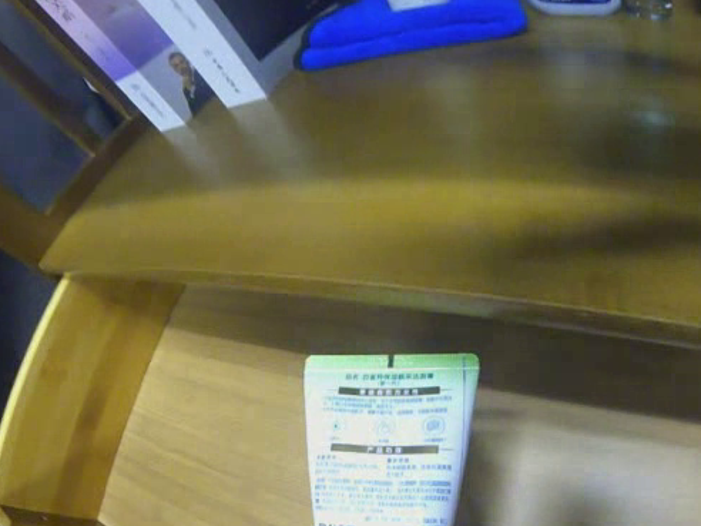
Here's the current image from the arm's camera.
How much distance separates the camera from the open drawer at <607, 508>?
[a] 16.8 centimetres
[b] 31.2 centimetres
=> [a]
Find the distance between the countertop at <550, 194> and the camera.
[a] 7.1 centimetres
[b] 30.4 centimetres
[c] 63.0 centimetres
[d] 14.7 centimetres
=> [d]
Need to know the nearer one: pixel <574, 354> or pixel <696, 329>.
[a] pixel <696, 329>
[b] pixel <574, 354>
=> [a]
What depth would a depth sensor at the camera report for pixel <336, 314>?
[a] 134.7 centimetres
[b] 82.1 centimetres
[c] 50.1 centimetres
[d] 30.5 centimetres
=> [d]
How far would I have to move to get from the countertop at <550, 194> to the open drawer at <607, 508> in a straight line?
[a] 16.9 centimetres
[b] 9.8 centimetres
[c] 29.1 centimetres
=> [a]
